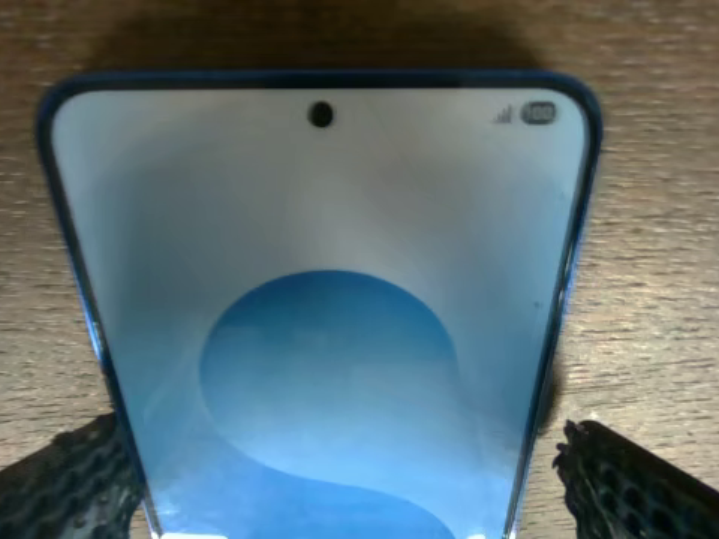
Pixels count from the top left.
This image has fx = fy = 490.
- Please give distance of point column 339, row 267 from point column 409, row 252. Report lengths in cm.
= 1.0
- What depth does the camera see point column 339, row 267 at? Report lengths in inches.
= 2.8
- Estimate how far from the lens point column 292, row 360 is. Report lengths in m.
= 0.077
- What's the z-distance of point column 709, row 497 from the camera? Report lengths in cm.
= 6.4
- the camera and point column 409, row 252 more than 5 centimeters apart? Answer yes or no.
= Yes
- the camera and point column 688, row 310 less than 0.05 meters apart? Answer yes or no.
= No
